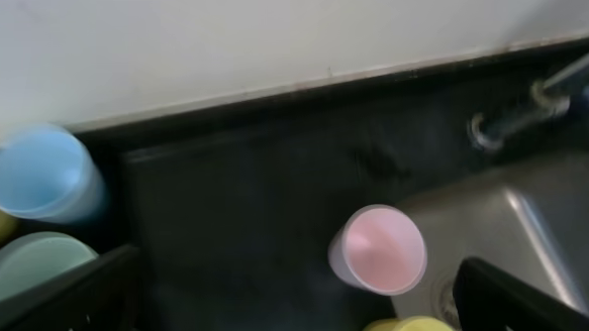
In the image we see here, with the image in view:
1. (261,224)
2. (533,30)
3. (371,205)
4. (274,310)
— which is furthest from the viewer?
(533,30)

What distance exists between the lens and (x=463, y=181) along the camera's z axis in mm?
455

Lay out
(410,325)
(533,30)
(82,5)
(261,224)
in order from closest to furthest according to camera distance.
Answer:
1. (82,5)
2. (410,325)
3. (261,224)
4. (533,30)

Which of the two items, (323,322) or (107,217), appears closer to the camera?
(107,217)

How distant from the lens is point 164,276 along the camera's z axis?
32.7 centimetres

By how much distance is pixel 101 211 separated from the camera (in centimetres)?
31.2

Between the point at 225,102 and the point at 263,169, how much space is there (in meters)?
0.091

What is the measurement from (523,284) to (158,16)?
0.258 metres

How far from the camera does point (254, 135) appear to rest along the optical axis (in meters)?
0.409

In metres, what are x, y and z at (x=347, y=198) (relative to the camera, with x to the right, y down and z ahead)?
(0.064, 0.041, 0.406)

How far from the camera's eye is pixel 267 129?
0.414m

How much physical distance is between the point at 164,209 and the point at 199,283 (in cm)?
8.9

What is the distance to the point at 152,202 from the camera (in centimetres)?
35.3

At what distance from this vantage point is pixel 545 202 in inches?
18.54

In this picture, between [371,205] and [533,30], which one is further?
[533,30]

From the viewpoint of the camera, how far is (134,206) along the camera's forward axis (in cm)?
34.7

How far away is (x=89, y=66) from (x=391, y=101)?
1.206 feet

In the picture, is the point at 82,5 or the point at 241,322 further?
the point at 241,322

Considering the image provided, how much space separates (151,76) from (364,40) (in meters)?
0.215

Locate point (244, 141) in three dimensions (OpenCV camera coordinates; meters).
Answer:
(-0.062, -0.029, 0.405)

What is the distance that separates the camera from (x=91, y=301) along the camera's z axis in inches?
3.06

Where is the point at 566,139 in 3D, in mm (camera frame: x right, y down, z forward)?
(426, -40, 526)

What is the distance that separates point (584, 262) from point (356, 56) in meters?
0.412
